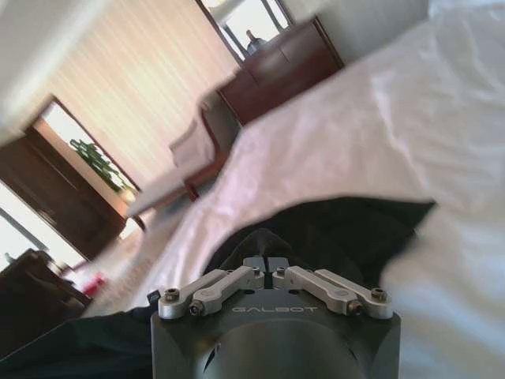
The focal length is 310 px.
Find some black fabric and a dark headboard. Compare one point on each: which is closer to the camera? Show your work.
Black fabric: at (348, 236), depth ≈ 47.8 cm
Dark headboard: at (298, 58), depth ≈ 283.1 cm
Depths: 47.8 < 283.1
Answer: black fabric
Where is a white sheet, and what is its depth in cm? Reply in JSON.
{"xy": [407, 125], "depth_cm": 64.1}
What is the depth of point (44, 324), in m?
2.83
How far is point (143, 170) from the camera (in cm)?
443.4
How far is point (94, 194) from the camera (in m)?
4.83
